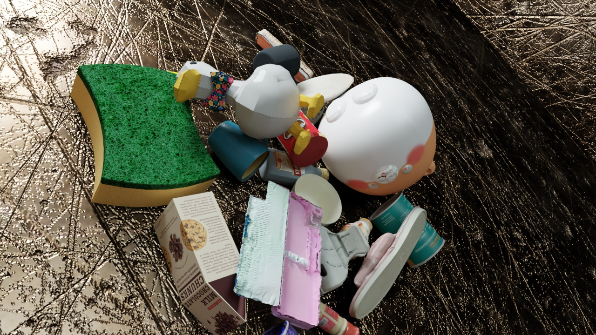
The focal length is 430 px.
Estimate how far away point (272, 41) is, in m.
1.117
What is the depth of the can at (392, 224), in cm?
98.4
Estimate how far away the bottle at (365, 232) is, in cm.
90.4
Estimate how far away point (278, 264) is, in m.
0.689
